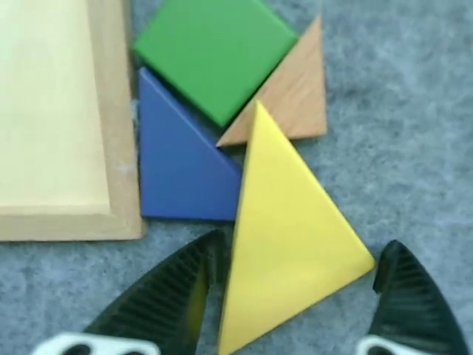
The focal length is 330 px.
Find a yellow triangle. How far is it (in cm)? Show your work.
Position in the image: (284, 230)
Opposite edges: (235, 228), (366, 248)
Size in the image = sqrt((366 - 235)**2 + (248 - 228)**2) = 133 px
Real size ~ 4.3 cm
Distance from the camera = focal length * real size / size in the image = 330 * 4.3 / 133 = 10.7 cm
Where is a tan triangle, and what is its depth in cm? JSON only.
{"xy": [292, 97], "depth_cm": 10.2}
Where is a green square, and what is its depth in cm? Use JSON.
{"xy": [215, 52], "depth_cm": 10.0}
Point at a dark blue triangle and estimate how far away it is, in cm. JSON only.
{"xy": [181, 170], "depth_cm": 11.1}
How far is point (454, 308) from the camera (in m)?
0.126
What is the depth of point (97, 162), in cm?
11.5
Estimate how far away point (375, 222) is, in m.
0.118
